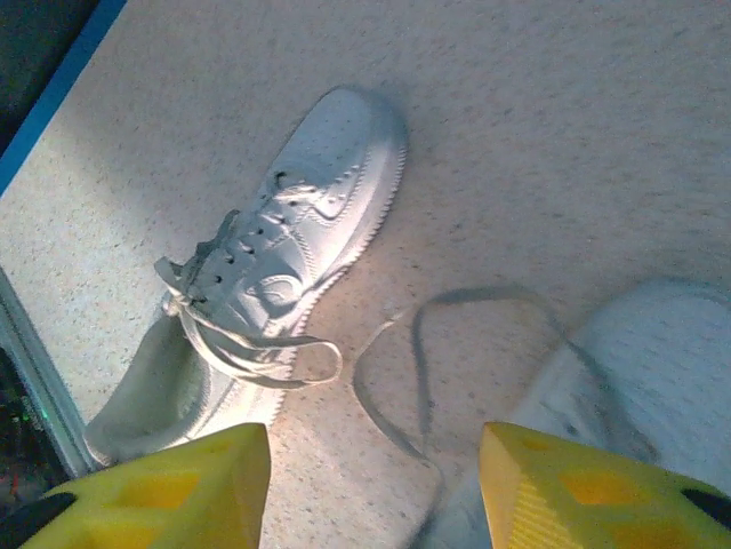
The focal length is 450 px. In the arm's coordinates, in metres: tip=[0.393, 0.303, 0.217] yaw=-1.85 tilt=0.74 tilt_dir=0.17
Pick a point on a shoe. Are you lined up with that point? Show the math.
Shoe: pixel (209, 371)
Spot straight below the gripper: (493, 393)
Offset right in the picture ≈ -0.147 m
Offset up in the picture ≈ 0.015 m
Picture right, in the arm's axes = (cos(yaw), sin(yaw)) = (cos(-1.85), sin(-1.85)) = (-0.276, -0.961)
Picture up, in the arm's axes = (-sin(yaw), cos(yaw)) = (0.961, -0.276)
Move = offset right × picture right + offset up × picture up = -0.147 × (-0.276, -0.961) + 0.015 × (0.961, -0.276) = (0.055, 0.137) m
Target = tip + move = (0.393, 0.303) + (0.055, 0.137) = (0.448, 0.440) m
Length of the move = √(0.055² + 0.137²) = 0.148 m
Lined up (within 0.02 m)? 0.148 ≥ 0.02, so no
